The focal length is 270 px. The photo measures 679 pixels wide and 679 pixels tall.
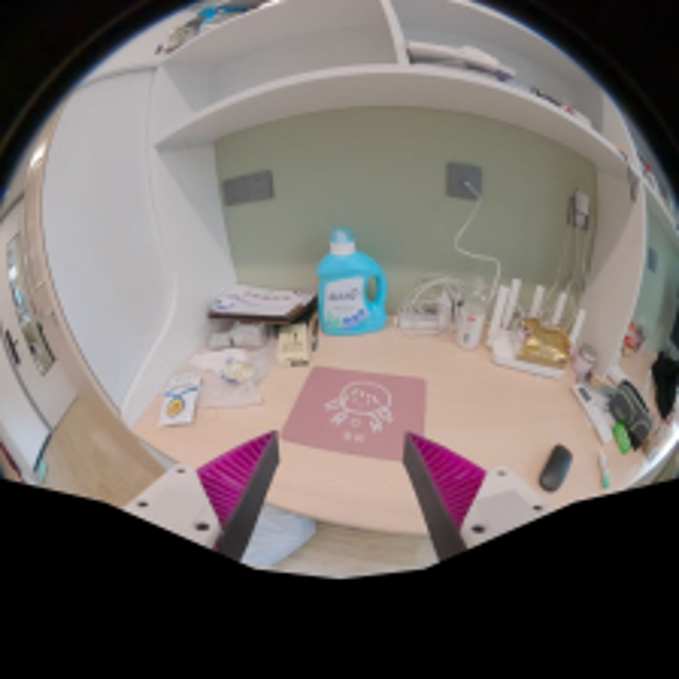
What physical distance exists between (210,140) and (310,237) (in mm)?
469

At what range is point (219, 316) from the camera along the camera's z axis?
697 millimetres

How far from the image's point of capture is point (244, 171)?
627 mm

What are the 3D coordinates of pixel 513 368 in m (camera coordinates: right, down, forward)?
(0.436, 0.074, 0.559)

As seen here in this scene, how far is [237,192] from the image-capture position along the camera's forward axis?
0.670m

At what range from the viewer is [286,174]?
616 millimetres

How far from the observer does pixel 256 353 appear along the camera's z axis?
657 millimetres

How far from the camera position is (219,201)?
0.693m

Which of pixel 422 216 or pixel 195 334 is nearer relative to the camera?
pixel 422 216

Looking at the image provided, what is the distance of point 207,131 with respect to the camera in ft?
1.528

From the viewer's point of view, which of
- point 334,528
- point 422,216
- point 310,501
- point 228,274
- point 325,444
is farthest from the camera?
point 334,528

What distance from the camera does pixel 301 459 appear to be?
16.87 inches

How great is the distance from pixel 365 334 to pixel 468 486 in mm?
636

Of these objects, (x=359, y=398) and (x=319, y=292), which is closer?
(x=359, y=398)

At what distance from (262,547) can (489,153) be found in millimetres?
1357

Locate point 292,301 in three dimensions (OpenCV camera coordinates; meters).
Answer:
(-0.137, -0.107, 0.757)

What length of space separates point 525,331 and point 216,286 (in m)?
0.881

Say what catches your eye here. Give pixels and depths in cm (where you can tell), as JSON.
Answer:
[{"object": "blue bottle", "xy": [353, 283], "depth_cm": 63.4}, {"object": "snack packet", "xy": [174, 401], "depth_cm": 51.6}, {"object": "white shelf", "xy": [304, 92]}, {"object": "wooden desk", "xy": [486, 425], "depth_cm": 44.4}]
